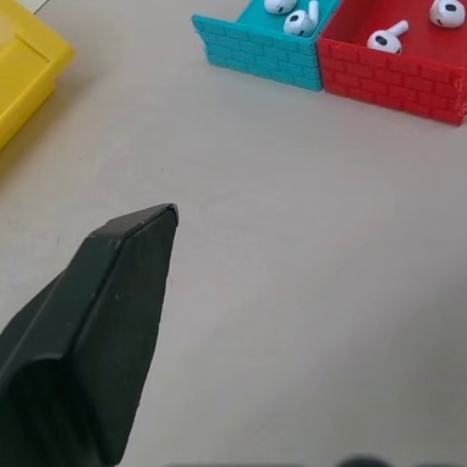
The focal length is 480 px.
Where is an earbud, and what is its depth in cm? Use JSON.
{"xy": [446, 11], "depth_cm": 24.6}
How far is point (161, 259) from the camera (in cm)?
9.0
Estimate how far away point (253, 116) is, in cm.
24.6
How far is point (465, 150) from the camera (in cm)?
21.3
